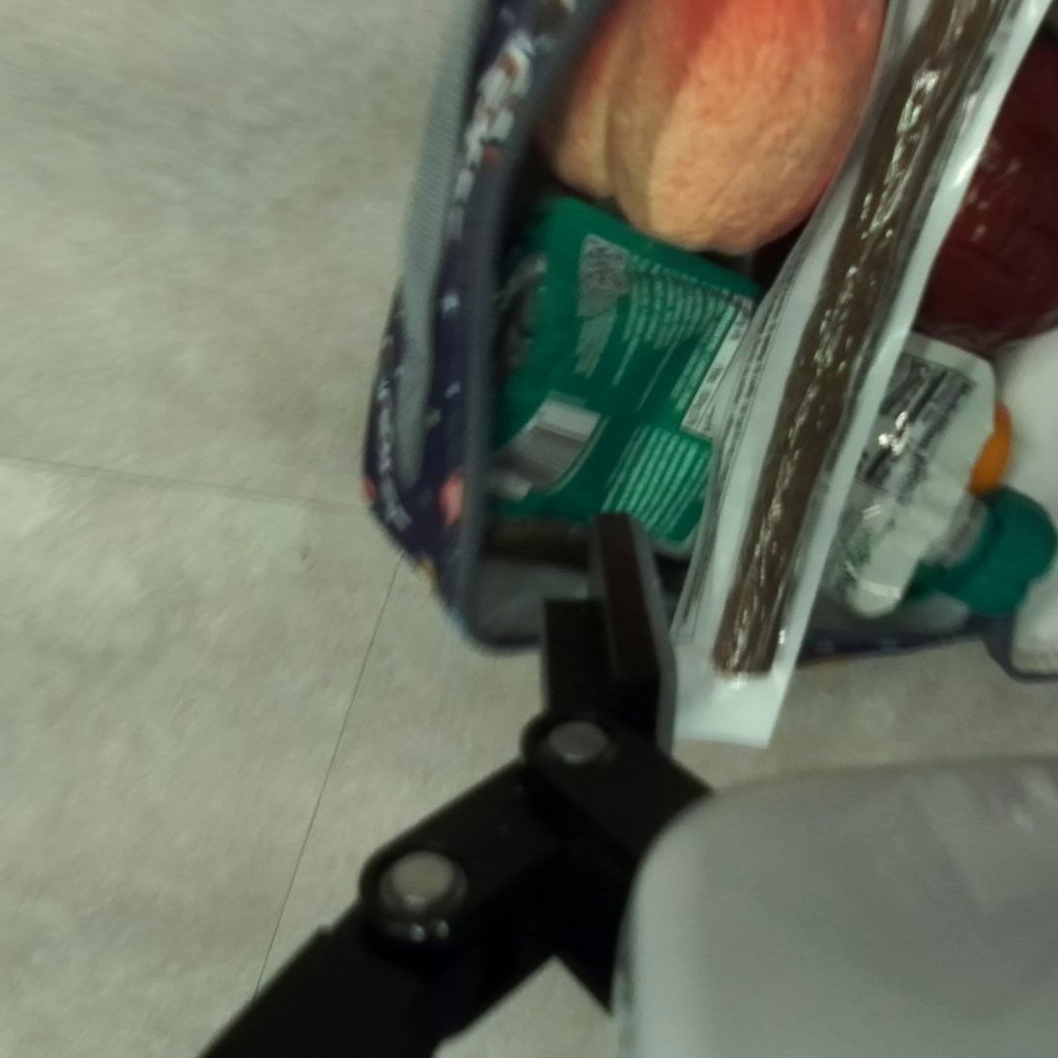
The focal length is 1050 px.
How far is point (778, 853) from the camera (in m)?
0.077
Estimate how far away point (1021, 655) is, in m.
0.369
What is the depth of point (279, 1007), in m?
0.091
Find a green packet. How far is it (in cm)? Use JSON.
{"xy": [623, 310], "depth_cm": 21.8}
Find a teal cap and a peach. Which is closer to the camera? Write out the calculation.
Teal cap: at (989, 578), depth ≈ 26.4 cm
Peach: at (708, 122), depth ≈ 19.0 cm
Comparison: 19.0 < 26.4
Answer: peach
